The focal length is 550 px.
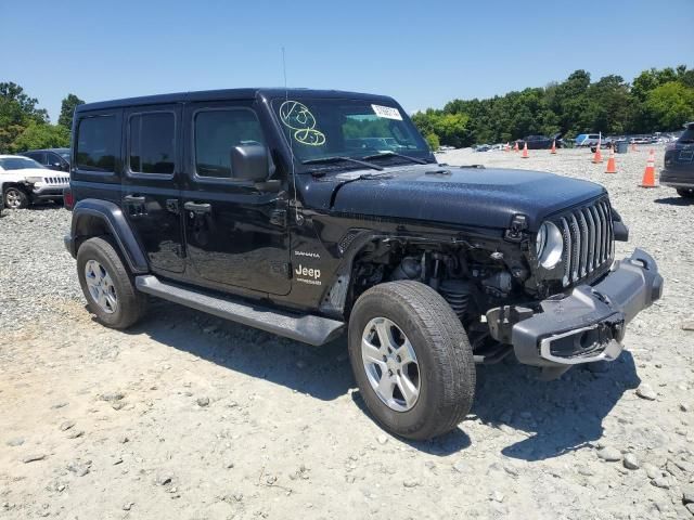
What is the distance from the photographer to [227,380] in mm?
4207

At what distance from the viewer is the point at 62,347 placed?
16.5ft

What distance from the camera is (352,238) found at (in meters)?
3.46

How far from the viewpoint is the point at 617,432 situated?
326cm

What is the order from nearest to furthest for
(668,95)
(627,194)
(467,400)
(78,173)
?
(467,400), (78,173), (627,194), (668,95)

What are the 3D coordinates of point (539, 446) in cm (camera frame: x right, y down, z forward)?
(110, 107, 317)

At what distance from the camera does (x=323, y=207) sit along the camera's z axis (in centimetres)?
357

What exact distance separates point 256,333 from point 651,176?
11.8m

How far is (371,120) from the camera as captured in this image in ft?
14.8

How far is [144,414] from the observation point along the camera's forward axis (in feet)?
12.3

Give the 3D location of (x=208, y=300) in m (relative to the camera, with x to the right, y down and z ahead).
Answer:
(-1.11, 0.33, 4.44)

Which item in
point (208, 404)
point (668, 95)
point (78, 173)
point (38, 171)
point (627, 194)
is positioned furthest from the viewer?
point (668, 95)

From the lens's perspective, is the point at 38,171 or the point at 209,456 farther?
the point at 38,171

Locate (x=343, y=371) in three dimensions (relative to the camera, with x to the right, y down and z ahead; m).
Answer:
(-0.03, 0.85, 4.25)

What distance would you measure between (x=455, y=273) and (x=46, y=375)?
337 cm

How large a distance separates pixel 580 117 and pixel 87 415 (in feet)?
282

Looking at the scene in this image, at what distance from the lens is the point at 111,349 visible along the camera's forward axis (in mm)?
4938

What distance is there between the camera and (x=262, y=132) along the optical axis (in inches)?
153

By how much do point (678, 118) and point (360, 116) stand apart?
80.3 m

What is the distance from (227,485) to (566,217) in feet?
7.87

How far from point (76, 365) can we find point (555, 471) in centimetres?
378

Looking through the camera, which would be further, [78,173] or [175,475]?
[78,173]
